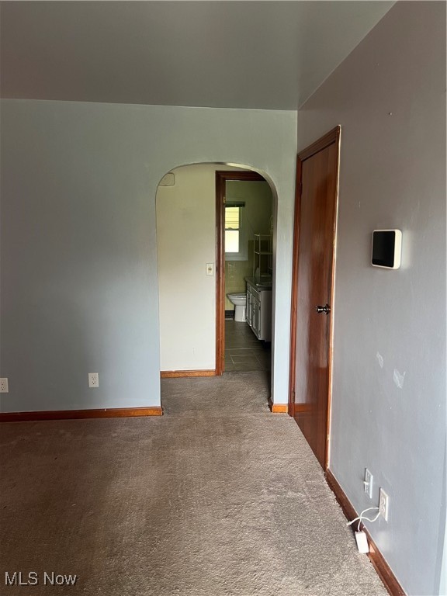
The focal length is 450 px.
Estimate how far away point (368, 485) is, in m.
2.13
